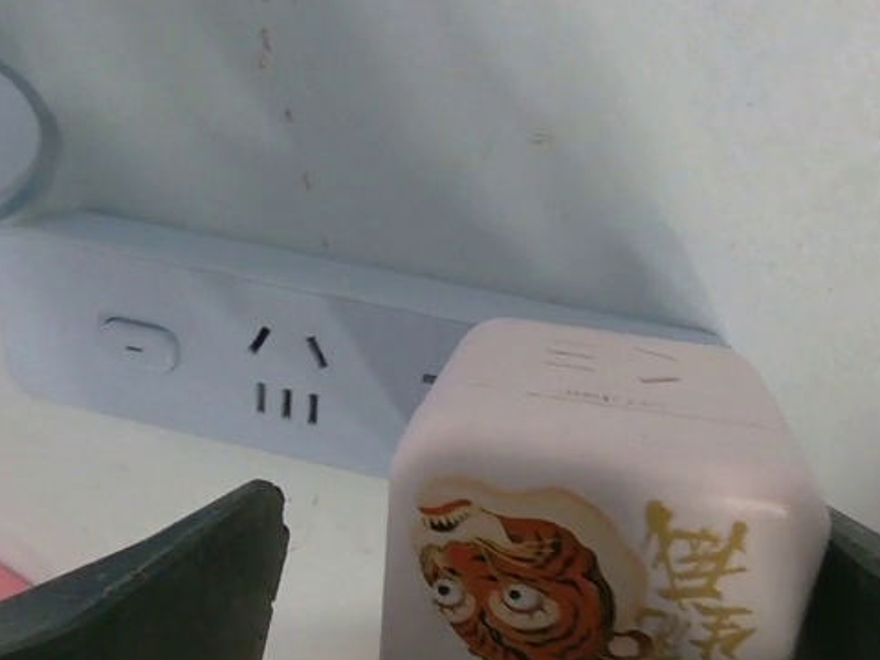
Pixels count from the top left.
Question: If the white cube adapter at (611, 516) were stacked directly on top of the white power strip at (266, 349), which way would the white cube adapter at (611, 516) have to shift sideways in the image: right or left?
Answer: left

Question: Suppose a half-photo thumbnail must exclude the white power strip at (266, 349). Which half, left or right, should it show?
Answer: right

